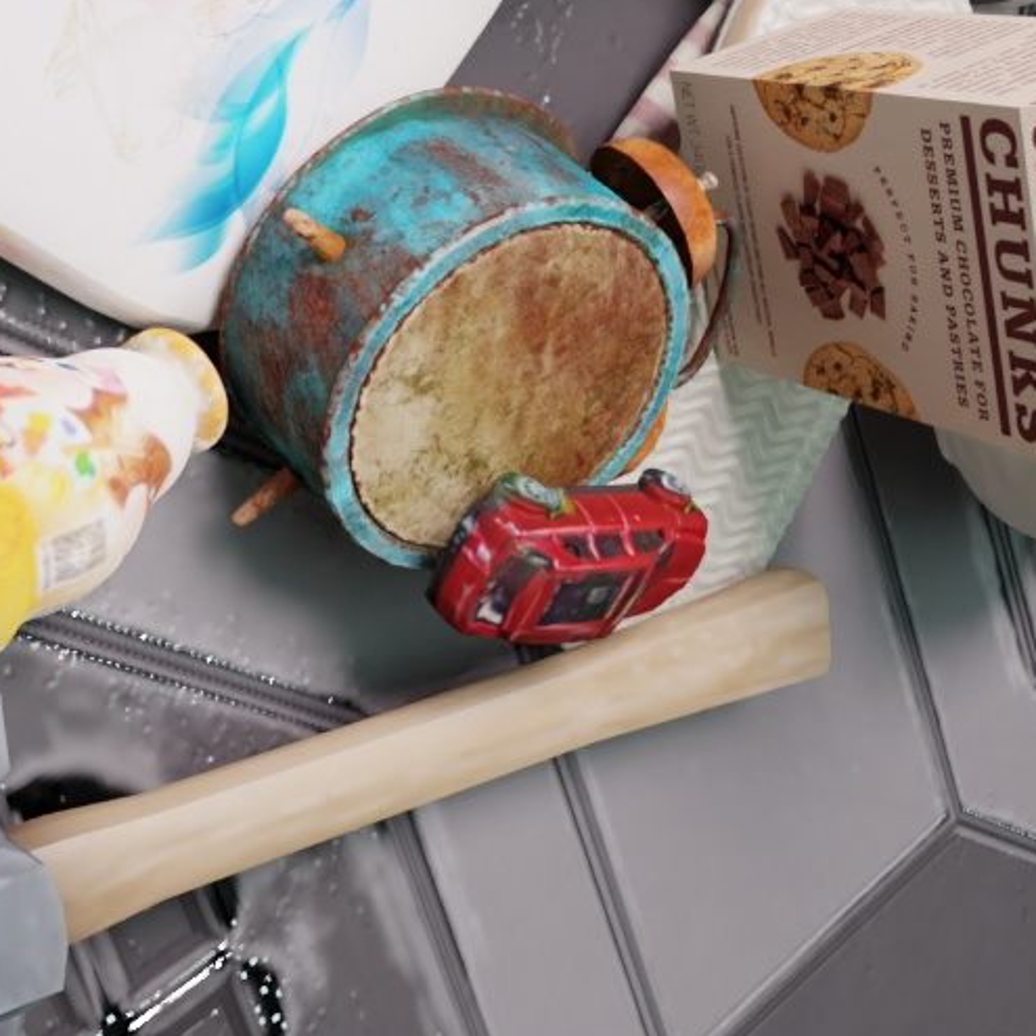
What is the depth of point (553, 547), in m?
0.501
